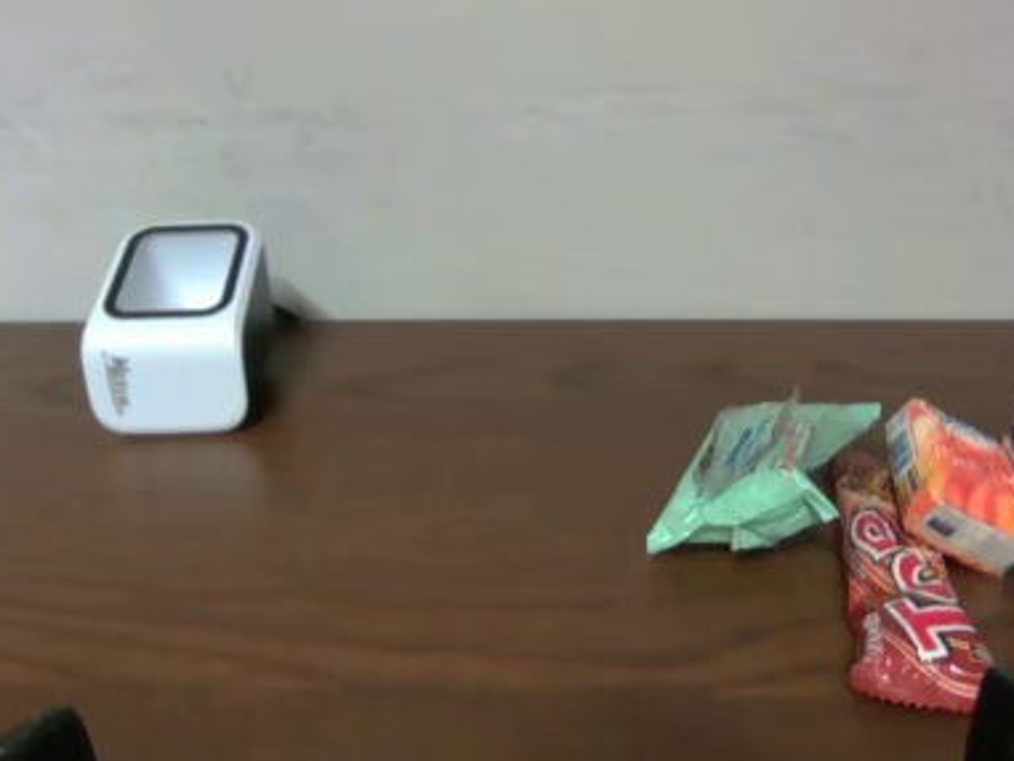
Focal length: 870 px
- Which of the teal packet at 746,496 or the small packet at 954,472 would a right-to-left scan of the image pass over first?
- the small packet
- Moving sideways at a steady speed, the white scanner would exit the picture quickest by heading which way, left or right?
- left
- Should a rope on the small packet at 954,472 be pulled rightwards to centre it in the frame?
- no
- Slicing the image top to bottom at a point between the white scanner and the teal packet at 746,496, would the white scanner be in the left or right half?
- left
